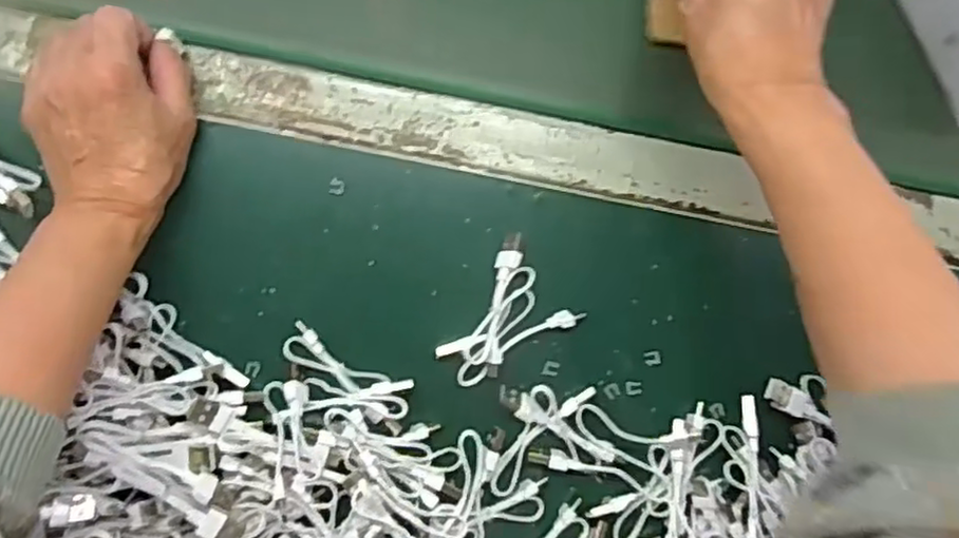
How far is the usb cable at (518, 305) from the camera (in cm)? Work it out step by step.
Edges: (436, 359), (535, 271)
Actual size: about 7.5 cm
Size in the image = sqrt((535 - 436)^2 + (359 - 271)^2) = 132 px
Focal length: about 700 px
Distance from the camera = focal length * actual size / size in the image = 700 * 7.5 / 132 = 39.8 cm
